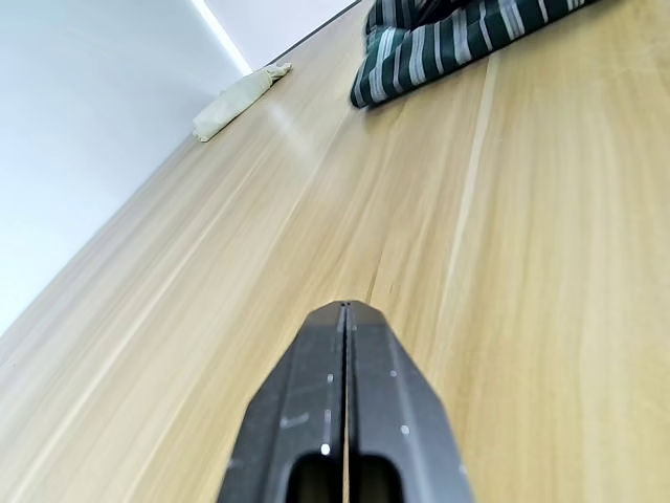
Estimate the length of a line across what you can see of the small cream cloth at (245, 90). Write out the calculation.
True size ~ 21.6 cm
Edge pixels: (193, 134), (276, 66)
Size in the image = sqrt((276 - 193)**2 + (134 - 66)**2) = 107 px
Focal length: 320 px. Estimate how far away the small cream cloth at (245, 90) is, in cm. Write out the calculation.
Distance from the camera = focal length * true size / size in the image = 320 * 21.6 / 107 = 64.6 cm
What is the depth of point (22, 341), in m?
0.435
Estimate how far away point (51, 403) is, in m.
0.270
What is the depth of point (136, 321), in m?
0.290
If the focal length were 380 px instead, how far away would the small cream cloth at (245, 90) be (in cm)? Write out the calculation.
Distance from the camera = focal length * true size / size in the image = 380 * 21.6 / 107 = 76.7 cm
